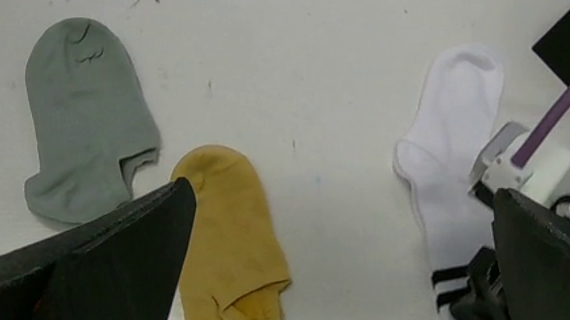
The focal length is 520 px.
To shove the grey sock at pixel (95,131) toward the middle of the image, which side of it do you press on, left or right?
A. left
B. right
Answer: A
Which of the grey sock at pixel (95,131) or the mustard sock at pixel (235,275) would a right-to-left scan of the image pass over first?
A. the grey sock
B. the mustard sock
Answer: B
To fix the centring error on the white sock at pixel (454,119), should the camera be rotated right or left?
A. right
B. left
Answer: A
